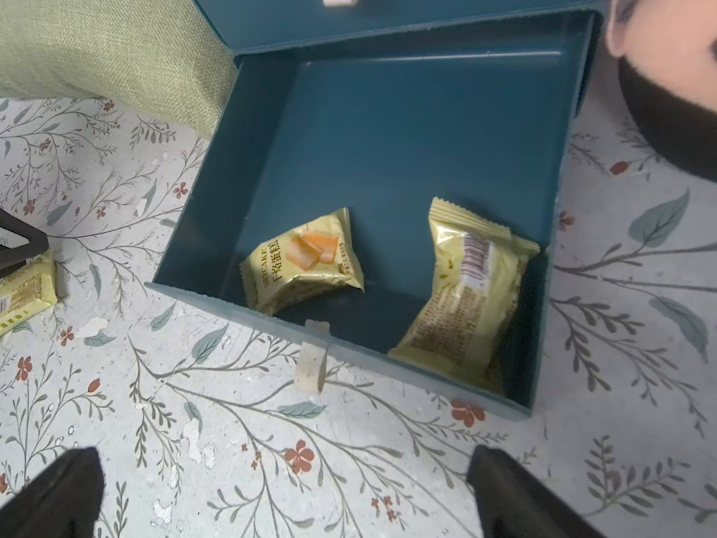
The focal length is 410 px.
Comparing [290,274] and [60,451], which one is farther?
[60,451]

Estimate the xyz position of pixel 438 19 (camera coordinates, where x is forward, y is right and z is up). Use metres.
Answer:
(0.195, 0.036, 0.109)

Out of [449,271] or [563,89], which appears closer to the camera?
[449,271]

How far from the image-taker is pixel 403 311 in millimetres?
233

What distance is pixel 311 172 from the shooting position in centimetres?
27.6

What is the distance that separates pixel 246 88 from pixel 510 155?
16.4cm

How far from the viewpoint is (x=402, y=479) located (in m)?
0.21

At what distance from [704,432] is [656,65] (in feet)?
0.45

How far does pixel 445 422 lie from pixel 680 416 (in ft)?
0.29

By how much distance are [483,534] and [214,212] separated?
0.21 m

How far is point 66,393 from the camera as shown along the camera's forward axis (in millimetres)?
275

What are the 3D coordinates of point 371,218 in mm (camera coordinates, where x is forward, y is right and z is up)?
(255, 6, 29)

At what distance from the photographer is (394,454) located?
21.5 centimetres

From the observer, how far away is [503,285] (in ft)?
0.65

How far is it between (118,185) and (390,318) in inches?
10.79

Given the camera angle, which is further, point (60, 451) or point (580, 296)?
point (60, 451)

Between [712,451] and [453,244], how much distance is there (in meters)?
0.12

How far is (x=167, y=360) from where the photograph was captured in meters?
0.26

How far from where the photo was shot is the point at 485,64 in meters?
0.27

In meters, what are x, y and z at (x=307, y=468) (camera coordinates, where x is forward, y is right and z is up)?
(0.222, -0.029, -0.098)

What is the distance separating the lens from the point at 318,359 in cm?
19.9

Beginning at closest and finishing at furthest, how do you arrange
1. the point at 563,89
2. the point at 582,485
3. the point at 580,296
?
the point at 582,485 → the point at 580,296 → the point at 563,89

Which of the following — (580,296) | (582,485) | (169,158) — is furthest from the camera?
(169,158)
